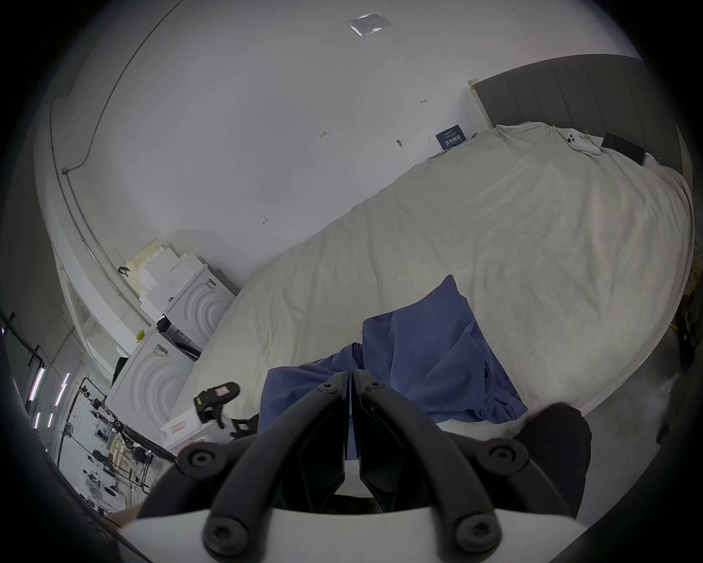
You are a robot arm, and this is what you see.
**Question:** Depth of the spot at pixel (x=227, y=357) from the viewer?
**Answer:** 66.1 cm

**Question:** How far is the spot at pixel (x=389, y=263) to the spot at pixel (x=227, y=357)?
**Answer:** 66.6 cm

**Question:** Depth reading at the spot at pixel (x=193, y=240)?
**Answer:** 136.9 cm

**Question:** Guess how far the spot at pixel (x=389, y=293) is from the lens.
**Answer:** 41.3 cm

